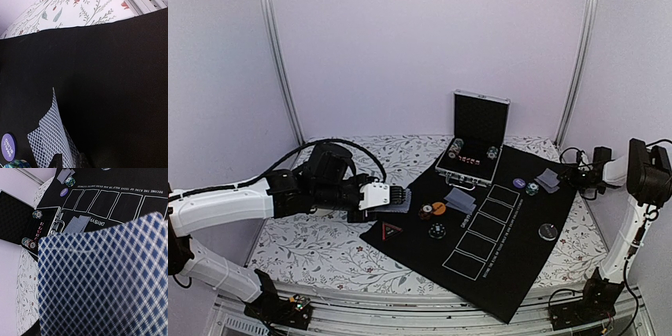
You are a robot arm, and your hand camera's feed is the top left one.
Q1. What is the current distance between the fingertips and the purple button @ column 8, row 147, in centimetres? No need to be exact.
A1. Roughly 15 cm.

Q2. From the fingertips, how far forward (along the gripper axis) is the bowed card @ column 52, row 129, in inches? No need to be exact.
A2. About 2 in.

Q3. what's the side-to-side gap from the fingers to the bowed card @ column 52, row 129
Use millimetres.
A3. My estimate is 17 mm to the left.

